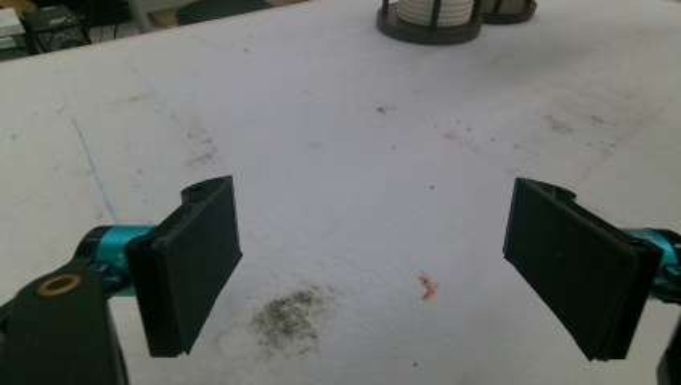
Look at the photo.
**Question:** What's the camera-distance offset of the spot at column 431, row 23 beyond the small orange scrap at column 428, row 287?
**Answer:** 0.183 m

**Question:** Report the point-to-point distance between the small orange scrap at column 428, row 287 and the spot at column 431, row 23.
**Answer:** 0.270 m

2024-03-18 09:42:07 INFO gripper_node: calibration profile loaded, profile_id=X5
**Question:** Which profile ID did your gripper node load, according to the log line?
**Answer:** The log line says profile X5 was loaded.

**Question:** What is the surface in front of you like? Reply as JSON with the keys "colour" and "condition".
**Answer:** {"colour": "white", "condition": "stained and marked"}

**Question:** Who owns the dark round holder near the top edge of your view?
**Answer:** I can't tell who owns it from a photo.

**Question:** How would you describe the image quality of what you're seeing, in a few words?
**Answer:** Slightly soft and grainy.

